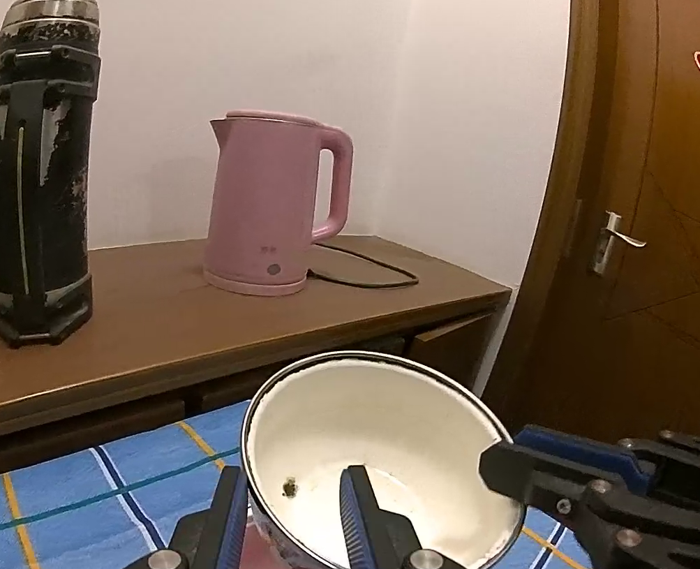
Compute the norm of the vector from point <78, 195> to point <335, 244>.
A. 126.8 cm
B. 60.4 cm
B
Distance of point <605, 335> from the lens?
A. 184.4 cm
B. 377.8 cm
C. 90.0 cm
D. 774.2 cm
C
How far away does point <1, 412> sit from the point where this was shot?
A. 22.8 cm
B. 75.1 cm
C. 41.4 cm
A
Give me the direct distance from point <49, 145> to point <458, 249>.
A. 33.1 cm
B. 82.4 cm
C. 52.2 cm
B
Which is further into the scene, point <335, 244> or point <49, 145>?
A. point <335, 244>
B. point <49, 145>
A
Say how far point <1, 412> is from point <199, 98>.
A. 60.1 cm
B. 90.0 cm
A
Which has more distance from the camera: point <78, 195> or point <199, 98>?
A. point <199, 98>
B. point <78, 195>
A
